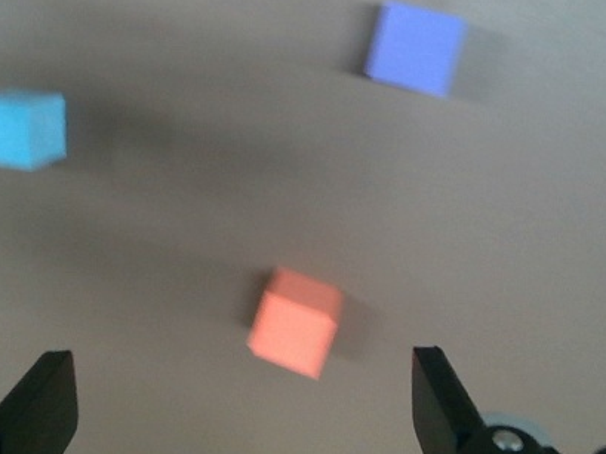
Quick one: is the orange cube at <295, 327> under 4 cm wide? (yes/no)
no
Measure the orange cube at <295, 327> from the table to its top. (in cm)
5.9
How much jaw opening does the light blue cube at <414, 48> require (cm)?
6.4
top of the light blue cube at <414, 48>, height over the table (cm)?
5.8
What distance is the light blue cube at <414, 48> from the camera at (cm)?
43.4
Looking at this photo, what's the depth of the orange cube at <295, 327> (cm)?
50.7
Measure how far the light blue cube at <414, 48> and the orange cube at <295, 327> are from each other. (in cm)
26.0
